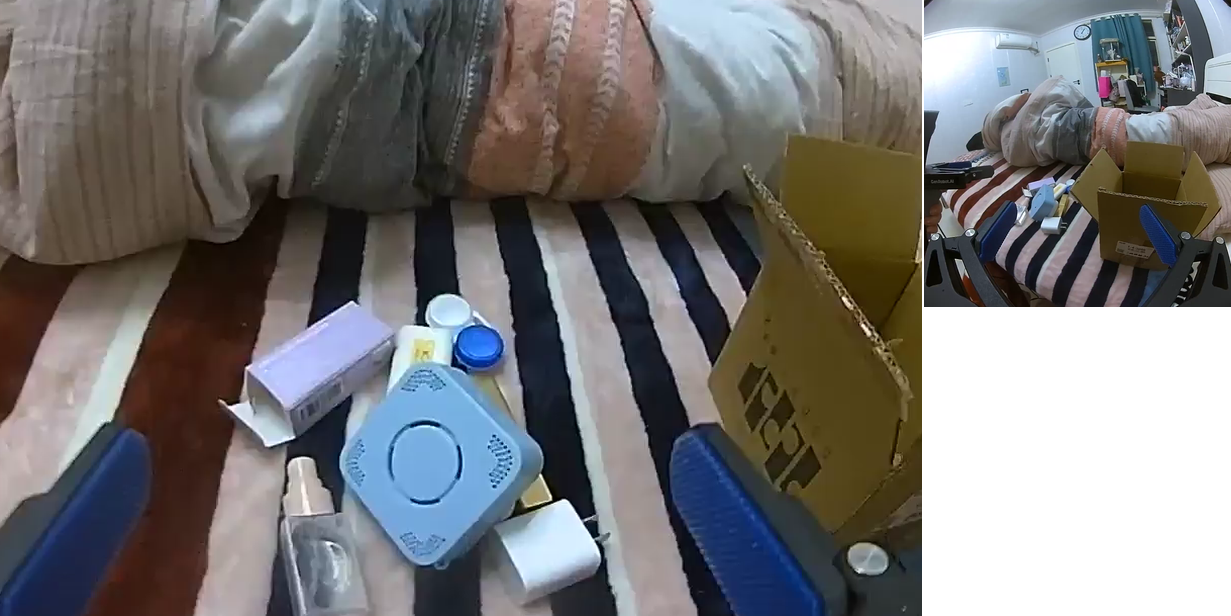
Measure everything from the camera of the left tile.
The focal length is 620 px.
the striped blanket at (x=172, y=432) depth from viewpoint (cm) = 32.9
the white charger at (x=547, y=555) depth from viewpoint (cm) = 26.7
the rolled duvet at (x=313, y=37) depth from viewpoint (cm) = 35.6
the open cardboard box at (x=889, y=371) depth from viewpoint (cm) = 17.2
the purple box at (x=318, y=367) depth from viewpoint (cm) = 34.8
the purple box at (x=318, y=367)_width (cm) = 4.8
